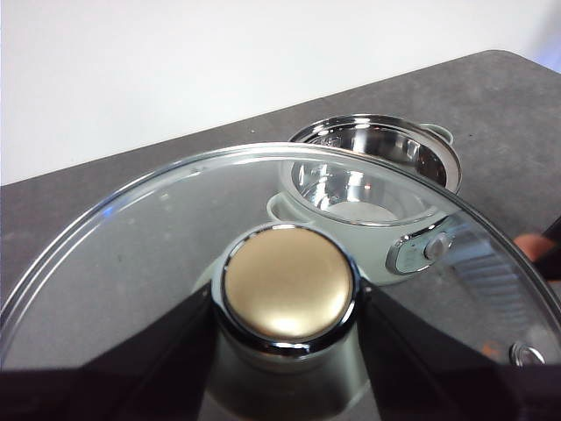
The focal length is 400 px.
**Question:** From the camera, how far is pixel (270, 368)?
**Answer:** 107 mm

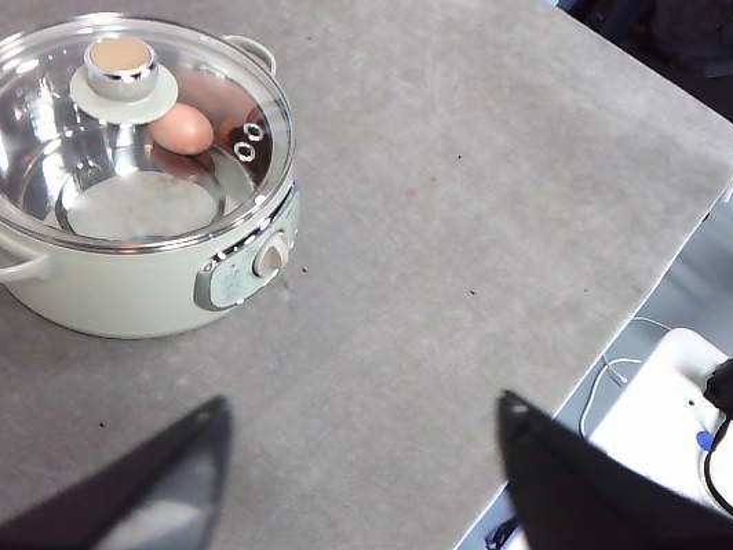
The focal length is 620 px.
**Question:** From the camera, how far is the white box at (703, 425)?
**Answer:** 577 mm

